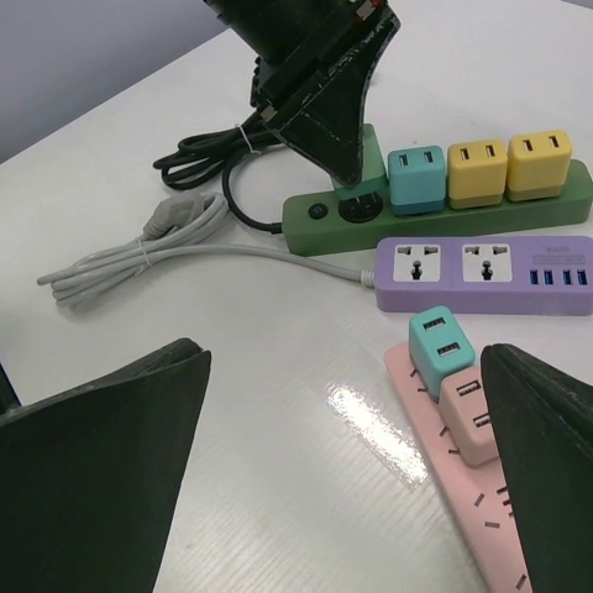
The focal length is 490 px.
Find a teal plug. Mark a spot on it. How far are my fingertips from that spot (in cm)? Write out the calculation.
Where the fingertips would meet: at (343, 353), depth: about 14.9 cm
Teal plug: at (441, 351), depth: about 26.5 cm
Ahead = object depth - fingertip depth = 26.5 - 14.9 = 11.6 cm
Right of the fingertips: about 5.2 cm
Down from the fingertips: about 1.3 cm
Total distance = sqrt(ahead^2 + right^2 + down^2) = sqrt(11.6^2 + 5.2^2 + 1.3^2) = 12.8 cm
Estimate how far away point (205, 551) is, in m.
0.293
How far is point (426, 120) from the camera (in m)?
0.487
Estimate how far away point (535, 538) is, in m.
0.107
